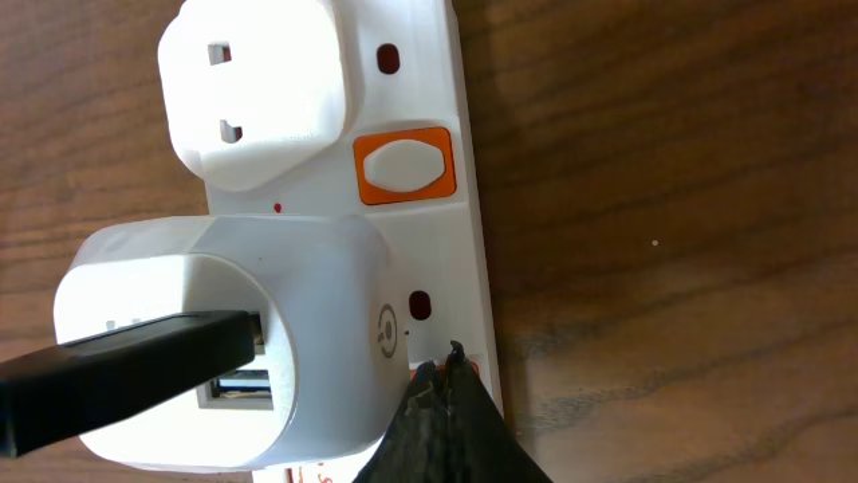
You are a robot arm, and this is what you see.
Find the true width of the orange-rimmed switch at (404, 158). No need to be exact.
15mm

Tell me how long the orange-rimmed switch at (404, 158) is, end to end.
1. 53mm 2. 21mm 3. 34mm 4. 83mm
2

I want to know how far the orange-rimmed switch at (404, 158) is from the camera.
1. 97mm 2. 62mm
1

